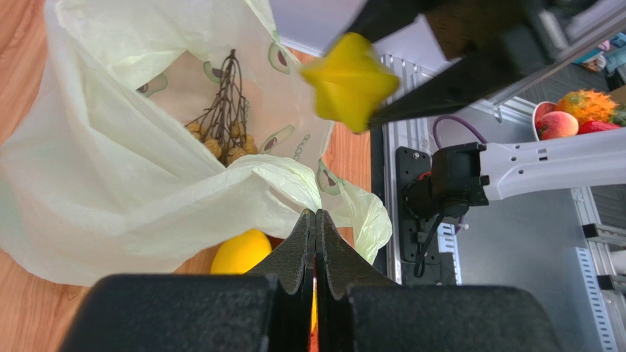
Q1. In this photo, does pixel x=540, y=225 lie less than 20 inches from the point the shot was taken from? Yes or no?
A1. no

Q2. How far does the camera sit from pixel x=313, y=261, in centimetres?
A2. 9.4 centimetres

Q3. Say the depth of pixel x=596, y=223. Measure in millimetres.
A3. 684 millimetres

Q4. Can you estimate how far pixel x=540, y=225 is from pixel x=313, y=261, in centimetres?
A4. 72.3 centimetres

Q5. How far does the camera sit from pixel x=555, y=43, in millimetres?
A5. 134 millimetres

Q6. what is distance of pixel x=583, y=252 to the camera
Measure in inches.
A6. 26.5 inches

